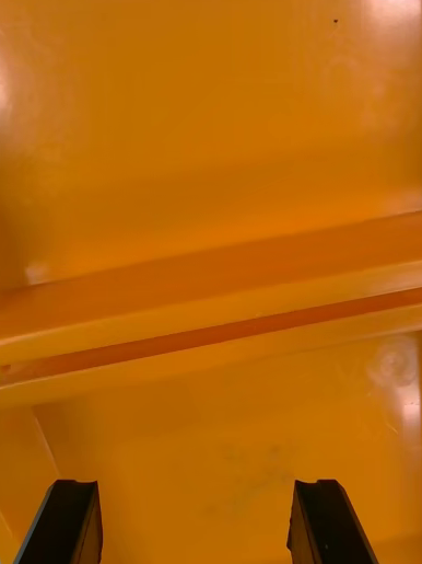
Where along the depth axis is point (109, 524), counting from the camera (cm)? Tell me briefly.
The camera sees point (109, 524) at a depth of 33.8 centimeters.

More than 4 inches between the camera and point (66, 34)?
Yes

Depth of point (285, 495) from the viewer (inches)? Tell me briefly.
The distance between the lens and point (285, 495) is 13.3 inches.

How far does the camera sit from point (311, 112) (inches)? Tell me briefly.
The range from the camera to point (311, 112) is 9.6 inches.

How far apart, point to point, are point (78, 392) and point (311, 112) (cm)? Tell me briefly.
In the real scene, point (78, 392) and point (311, 112) are separated by 19.8 centimeters, point to point.

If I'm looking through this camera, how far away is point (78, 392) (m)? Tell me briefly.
Along the camera's viewing axis, point (78, 392) is 0.222 meters out.

